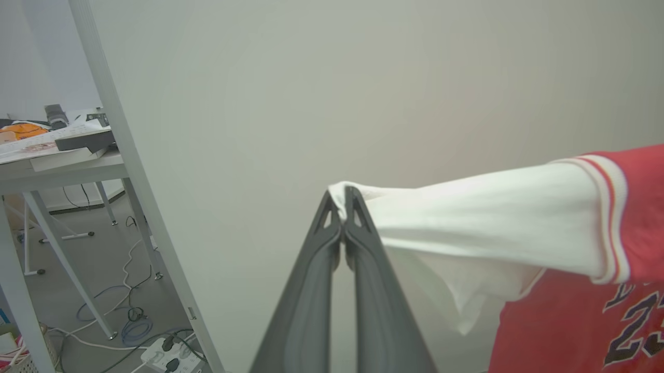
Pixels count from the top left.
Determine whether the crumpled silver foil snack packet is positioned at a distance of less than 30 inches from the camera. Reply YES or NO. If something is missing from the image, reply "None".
None

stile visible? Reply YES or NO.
NO

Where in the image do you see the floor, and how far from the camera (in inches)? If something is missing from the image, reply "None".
<163, 306>, 44.2 inches

